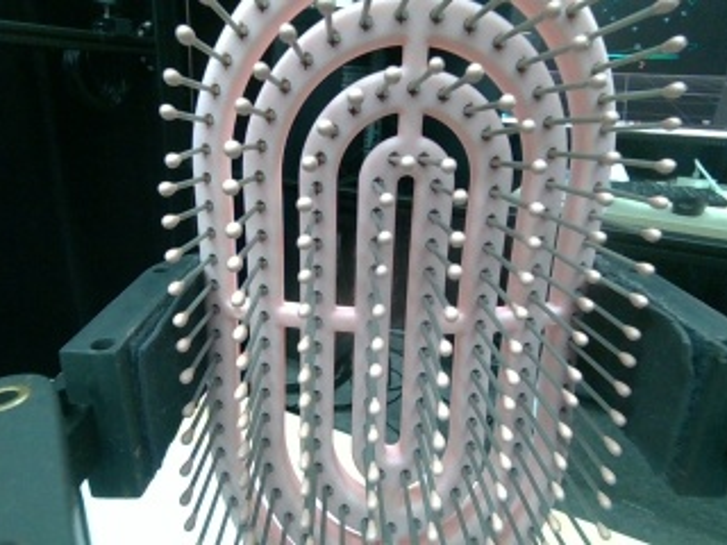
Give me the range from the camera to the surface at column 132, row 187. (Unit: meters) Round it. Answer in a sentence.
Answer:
Measured from the camera, the surface at column 132, row 187 is 1.34 m away.
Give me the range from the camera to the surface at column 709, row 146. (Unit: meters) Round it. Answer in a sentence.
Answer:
Measured from the camera, the surface at column 709, row 146 is 1.38 m away.
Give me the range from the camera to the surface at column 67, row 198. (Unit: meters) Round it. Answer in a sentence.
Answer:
Measured from the camera, the surface at column 67, row 198 is 1.20 m away.
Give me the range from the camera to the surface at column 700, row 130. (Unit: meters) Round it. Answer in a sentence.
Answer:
Measured from the camera, the surface at column 700, row 130 is 1.24 m away.
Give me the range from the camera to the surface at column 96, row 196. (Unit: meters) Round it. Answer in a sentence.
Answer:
Measured from the camera, the surface at column 96, row 196 is 1.27 m away.
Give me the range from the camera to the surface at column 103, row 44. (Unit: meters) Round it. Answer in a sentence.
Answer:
Measured from the camera, the surface at column 103, row 44 is 1.04 m away.
